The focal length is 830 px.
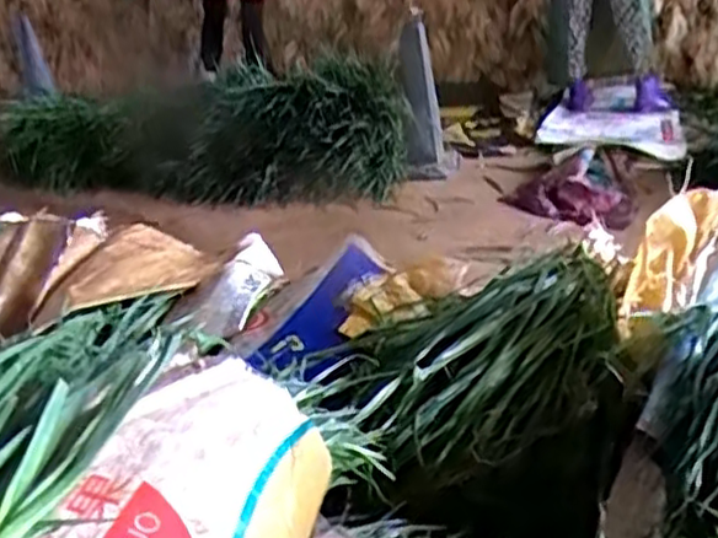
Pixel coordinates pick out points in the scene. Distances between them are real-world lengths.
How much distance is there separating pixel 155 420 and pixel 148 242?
84.0 centimetres

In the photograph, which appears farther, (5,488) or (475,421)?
(475,421)

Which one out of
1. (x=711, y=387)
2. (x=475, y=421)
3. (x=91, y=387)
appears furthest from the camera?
(x=475, y=421)

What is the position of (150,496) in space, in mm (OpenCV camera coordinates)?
(-163, 179, 641)

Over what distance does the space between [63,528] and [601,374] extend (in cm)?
70.0

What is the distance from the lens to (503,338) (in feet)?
3.650

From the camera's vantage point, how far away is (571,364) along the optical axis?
1094 millimetres

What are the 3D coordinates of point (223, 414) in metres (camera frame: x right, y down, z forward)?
(-0.126, 0.135, 0.760)

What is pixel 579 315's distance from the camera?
1.178 meters

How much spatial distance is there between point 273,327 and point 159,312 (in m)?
0.209

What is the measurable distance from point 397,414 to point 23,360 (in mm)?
476

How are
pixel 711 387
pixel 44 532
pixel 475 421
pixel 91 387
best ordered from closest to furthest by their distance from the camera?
pixel 44 532 → pixel 91 387 → pixel 711 387 → pixel 475 421

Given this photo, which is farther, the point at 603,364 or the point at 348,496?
the point at 603,364

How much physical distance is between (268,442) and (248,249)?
0.860m

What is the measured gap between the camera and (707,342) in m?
1.028

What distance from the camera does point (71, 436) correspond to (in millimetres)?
665

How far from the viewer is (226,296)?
1276 millimetres

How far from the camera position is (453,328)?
114.8 cm

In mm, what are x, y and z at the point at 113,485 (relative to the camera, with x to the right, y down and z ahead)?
(-192, 170, 640)

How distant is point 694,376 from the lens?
38.63 inches

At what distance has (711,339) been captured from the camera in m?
1.030

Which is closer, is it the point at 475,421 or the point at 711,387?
the point at 711,387

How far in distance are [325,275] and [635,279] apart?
50.8 centimetres
